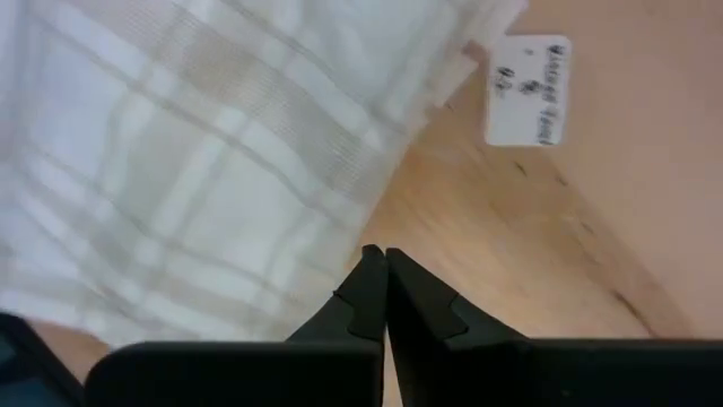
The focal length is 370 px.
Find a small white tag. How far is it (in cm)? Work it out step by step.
Position in the image: (528, 77)
Edge pixels: (527, 144), (530, 35)
Apparent size = √((530 − 527)² + (144 − 35)²) = 109 px
Actual size ≈ 5.0 cm
Depth = focal length × actual size / apparent size = 370 × 5.0 / 109 = 17.0 cm
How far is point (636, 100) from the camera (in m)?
0.167
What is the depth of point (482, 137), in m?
0.178
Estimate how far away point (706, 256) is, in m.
0.174
